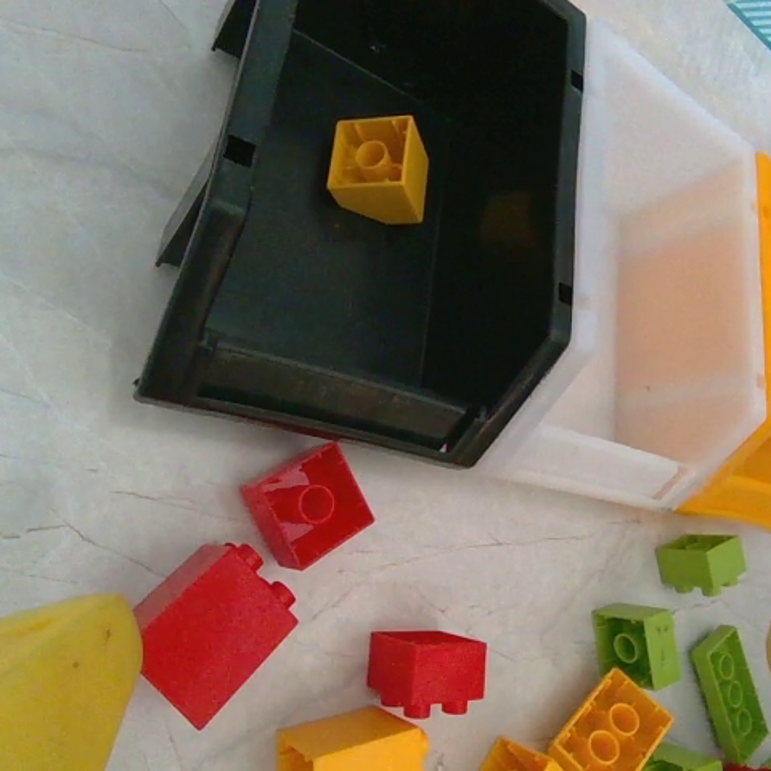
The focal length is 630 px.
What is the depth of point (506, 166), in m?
0.252
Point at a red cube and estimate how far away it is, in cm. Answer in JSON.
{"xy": [309, 501], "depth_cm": 21.0}
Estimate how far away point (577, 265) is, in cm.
21.9
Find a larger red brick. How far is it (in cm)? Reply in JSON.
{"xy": [216, 627], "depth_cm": 17.7}
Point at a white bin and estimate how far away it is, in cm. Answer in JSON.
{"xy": [665, 322], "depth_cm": 31.9}
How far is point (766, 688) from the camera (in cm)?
37.6
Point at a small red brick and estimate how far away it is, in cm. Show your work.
Position in the image: (424, 667)
Endpoints: (367, 674), (484, 674)
Apparent size = 484 - 367 = 117 px
Actual size ~ 4.3 cm
Distance = focal length * actual size / apparent size = 630 * 4.3 / 117 = 23.2 cm
